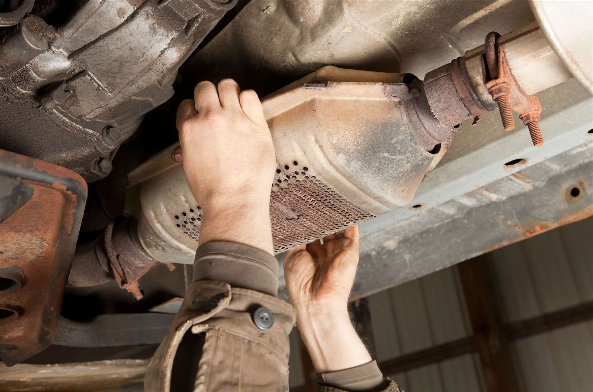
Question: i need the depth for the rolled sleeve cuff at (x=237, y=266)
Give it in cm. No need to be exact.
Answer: 79 centimeters

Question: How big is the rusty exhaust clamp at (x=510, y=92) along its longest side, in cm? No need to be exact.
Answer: 12 centimeters

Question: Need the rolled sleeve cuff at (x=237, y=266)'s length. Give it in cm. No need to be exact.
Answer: 8 centimeters

